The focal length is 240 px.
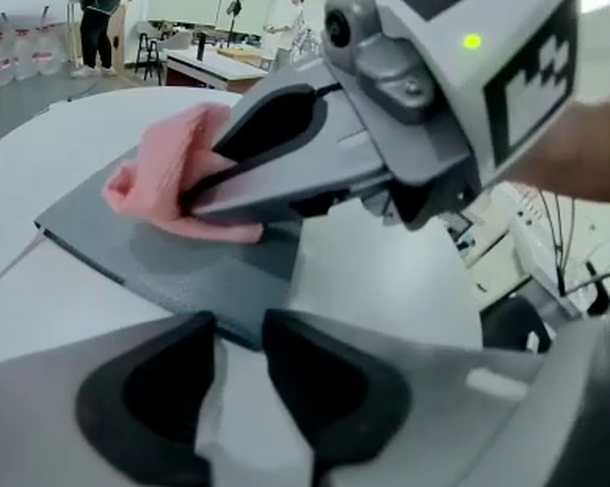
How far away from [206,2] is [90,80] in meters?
2.97

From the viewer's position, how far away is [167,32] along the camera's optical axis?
217.0 centimetres

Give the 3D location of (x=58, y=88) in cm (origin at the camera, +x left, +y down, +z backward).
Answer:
(208.8, -129.7, -102.2)

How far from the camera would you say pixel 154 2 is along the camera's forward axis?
1.80 meters

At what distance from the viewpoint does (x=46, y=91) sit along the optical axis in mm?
933

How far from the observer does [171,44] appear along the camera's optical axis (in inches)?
65.13

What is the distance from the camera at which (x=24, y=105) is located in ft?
2.49

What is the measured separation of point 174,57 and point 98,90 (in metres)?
0.97

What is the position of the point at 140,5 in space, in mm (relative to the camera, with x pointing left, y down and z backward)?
(2080, -3285, -1661)

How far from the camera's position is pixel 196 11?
2.49 meters

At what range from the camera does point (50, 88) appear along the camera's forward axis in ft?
3.23

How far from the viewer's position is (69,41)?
112.6 centimetres
